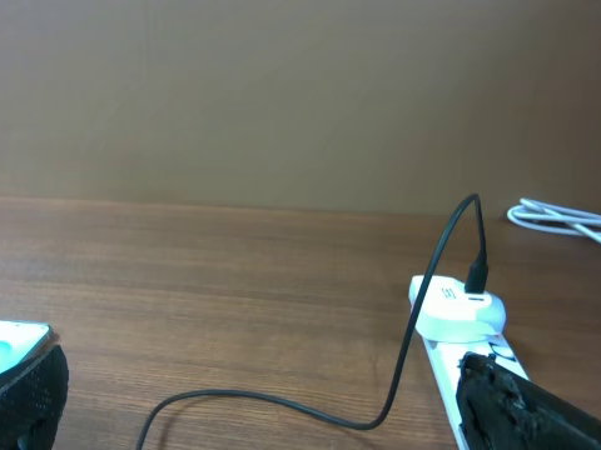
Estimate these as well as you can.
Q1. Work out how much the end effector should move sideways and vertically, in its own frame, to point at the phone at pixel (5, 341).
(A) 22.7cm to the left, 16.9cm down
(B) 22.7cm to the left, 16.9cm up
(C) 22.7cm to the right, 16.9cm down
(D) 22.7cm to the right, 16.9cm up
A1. (A)

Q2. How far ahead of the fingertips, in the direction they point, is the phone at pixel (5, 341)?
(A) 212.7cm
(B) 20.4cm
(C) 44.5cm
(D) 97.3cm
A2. (B)

